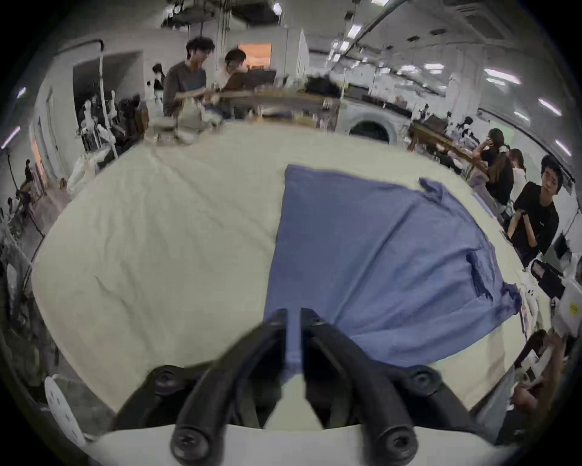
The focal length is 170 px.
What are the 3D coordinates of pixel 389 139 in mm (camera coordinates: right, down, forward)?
(770, -738, 1074)

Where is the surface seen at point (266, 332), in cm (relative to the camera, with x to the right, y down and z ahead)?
(-1.3, 5.1, 7.9)

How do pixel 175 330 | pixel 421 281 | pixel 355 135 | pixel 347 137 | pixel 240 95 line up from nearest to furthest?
pixel 175 330
pixel 421 281
pixel 347 137
pixel 240 95
pixel 355 135

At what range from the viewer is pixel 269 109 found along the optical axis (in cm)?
158.2

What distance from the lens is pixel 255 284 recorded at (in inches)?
7.71

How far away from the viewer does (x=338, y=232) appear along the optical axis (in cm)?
26.5

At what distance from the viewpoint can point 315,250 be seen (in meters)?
0.238

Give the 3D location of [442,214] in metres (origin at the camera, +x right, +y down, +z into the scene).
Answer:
(0.395, -0.051, 0.338)

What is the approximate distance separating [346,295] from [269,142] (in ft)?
1.709

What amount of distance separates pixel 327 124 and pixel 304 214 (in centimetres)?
131.4

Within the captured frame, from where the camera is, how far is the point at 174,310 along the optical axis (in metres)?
0.158

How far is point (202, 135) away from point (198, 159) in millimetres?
231

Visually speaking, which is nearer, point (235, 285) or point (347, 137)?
point (235, 285)

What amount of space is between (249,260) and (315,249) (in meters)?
0.091

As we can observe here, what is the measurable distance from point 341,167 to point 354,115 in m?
0.910

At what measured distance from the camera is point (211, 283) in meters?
0.189

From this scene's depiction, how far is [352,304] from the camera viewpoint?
190 millimetres

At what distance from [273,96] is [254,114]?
0.791 metres

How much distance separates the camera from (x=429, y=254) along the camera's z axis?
246mm

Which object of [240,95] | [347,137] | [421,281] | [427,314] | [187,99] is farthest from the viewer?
[240,95]

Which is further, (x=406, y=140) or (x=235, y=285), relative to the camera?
(x=406, y=140)

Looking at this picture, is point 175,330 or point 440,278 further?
point 440,278

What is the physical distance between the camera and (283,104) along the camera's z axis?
3.478 ft
